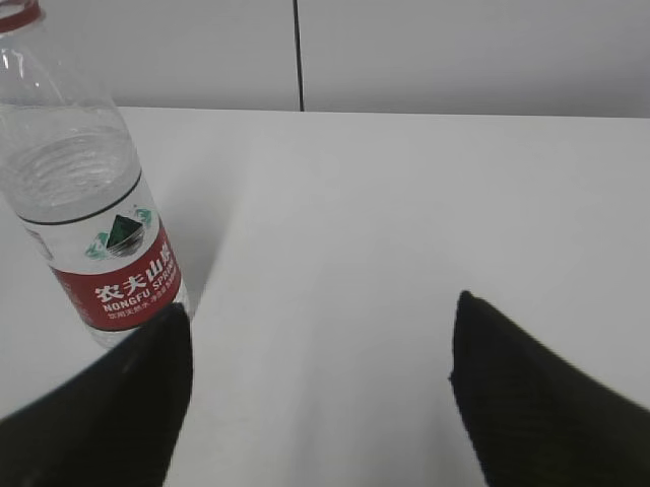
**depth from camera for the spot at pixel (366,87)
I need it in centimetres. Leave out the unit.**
52.8

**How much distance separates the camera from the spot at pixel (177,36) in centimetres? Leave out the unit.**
50.1

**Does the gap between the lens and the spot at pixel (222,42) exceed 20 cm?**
yep

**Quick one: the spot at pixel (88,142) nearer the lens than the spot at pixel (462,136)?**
yep

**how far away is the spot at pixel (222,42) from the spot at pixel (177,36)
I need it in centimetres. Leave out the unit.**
4.6

